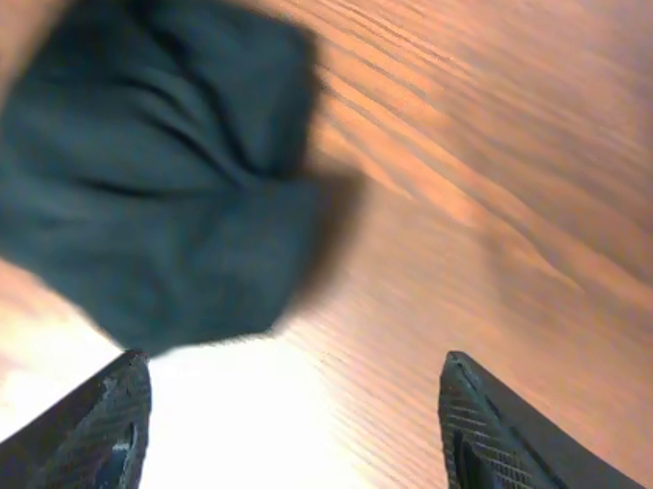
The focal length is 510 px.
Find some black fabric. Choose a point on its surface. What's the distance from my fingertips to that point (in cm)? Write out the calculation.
Where the fingertips would meet: pixel (294, 391), depth ≈ 9.5 cm
Black fabric: pixel (141, 199), depth ≈ 26.6 cm
Forward = object depth - fingertip depth = 26.6 - 9.5 = 17.1 cm
Right of the fingertips ≈ -8.1 cm
Down from the fingertips ≈ -3.8 cm
Distance = √(forward² + right² + down²) = √(17.1² + (-8.1)² + (-3.8)²) = 19.3 cm
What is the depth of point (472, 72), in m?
0.30
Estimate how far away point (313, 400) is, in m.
0.28
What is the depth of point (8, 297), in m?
0.32
